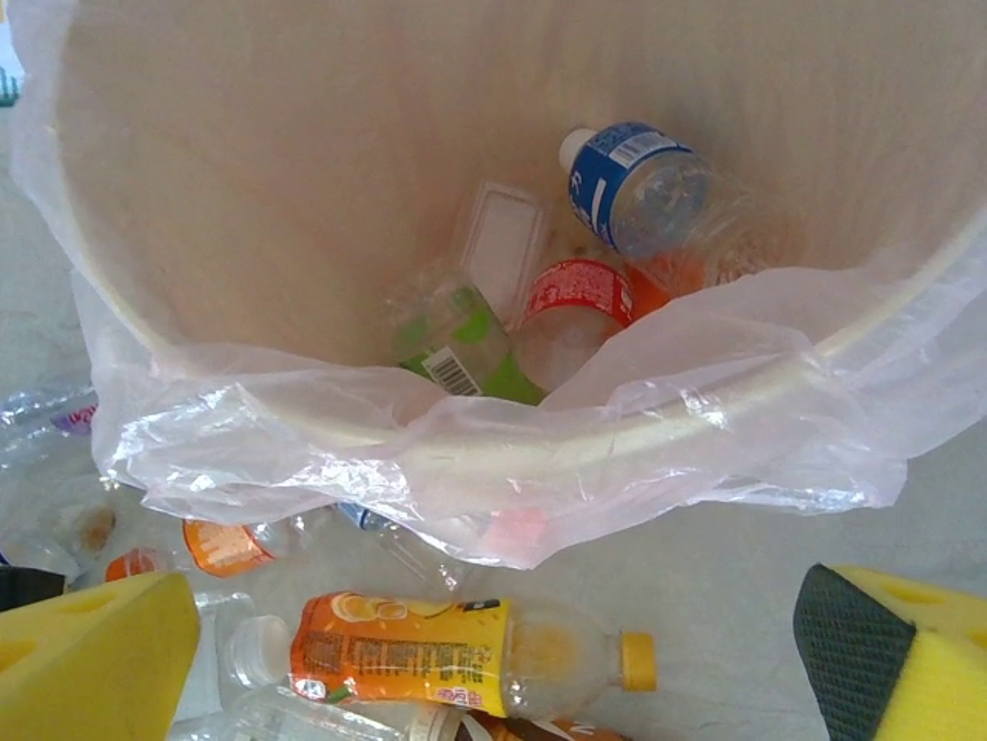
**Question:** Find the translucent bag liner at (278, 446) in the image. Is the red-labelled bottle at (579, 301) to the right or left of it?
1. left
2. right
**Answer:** 2

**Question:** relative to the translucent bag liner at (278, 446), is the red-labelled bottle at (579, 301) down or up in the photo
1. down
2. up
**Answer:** 2

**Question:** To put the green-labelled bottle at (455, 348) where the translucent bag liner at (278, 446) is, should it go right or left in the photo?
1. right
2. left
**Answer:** 2

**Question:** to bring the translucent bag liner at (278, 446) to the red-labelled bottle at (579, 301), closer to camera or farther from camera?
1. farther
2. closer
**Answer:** 1

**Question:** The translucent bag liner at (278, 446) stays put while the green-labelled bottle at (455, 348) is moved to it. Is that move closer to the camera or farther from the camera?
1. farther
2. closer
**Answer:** 2

